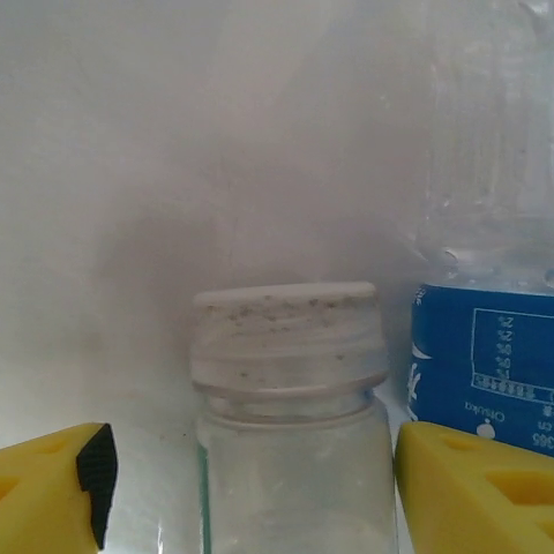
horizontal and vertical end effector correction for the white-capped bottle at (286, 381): Right 0.6 cm, up 2.0 cm.
